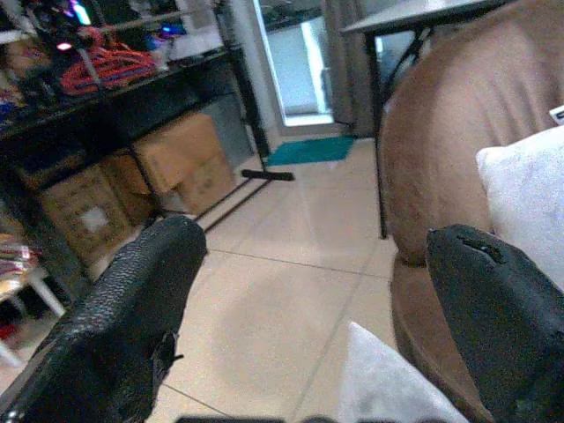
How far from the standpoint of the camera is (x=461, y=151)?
567 millimetres

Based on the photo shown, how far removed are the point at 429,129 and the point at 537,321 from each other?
548 millimetres

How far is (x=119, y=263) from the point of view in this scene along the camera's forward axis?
69 millimetres

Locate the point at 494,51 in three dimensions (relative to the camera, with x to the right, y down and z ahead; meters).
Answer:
(0.360, -0.278, 0.618)

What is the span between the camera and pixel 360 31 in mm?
925

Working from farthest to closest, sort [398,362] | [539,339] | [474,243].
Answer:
[398,362] > [474,243] > [539,339]

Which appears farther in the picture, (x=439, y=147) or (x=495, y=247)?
(x=439, y=147)

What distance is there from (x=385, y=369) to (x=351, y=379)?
6.2 cm

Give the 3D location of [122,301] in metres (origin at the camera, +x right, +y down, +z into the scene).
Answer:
(-0.028, 0.015, 0.061)

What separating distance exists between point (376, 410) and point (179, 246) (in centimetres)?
48.6

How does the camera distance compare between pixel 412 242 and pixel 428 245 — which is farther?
pixel 412 242

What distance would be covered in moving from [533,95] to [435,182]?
0.262 meters

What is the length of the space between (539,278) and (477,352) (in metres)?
0.021

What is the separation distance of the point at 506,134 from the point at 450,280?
2.097ft

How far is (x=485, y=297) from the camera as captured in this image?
7.3 centimetres

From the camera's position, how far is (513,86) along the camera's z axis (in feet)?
2.007

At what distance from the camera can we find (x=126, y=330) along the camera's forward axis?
0.061 meters

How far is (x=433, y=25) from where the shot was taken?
34.10 inches

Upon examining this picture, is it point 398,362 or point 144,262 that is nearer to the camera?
point 144,262

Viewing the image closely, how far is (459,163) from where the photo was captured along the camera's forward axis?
564 millimetres

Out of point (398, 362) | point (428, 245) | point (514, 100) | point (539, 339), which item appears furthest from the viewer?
point (514, 100)

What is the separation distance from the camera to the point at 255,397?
35.35 inches

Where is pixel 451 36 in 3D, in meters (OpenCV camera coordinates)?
(0.314, -0.335, 0.680)
